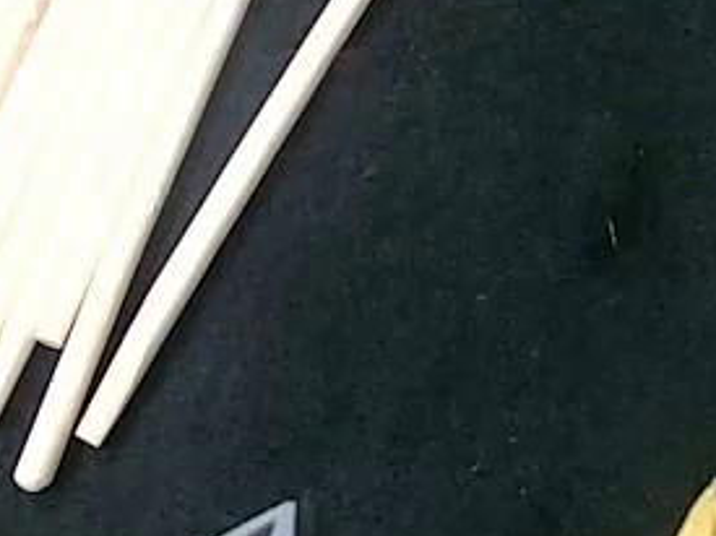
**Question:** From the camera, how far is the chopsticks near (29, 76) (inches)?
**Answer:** 8.1

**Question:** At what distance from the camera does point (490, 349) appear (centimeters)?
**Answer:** 17.8

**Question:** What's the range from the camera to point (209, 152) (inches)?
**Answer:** 7.8

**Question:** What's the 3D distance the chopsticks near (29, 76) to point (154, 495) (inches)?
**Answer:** 3.1

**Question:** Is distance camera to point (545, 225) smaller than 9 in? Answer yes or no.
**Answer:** yes

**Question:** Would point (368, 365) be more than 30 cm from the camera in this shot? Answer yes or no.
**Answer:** no

